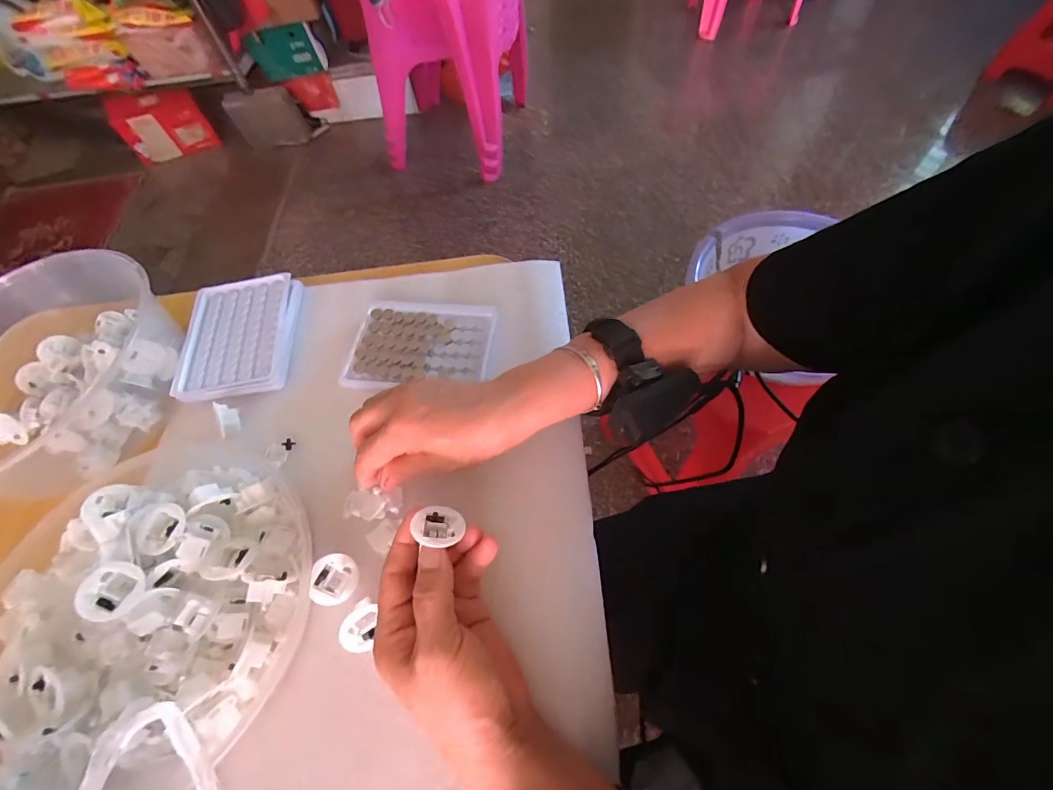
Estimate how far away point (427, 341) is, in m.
0.40
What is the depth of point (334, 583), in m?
0.30
